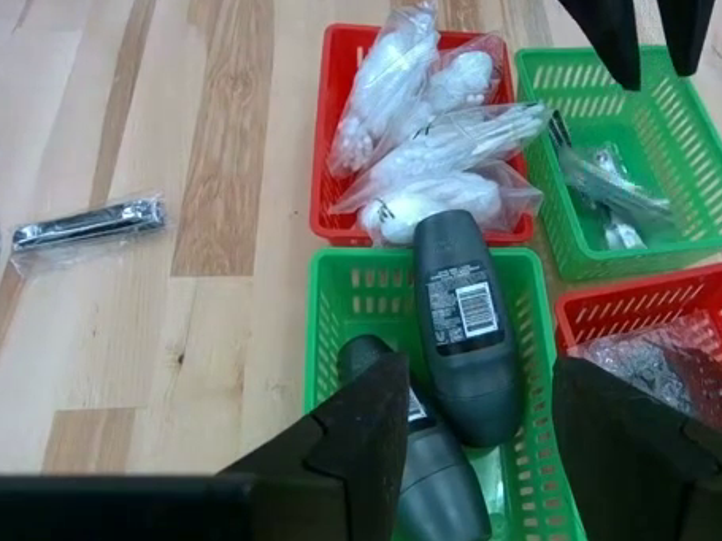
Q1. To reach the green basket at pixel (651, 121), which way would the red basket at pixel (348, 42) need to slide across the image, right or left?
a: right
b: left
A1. a

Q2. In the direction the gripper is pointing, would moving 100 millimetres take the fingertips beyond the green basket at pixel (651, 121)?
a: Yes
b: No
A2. b

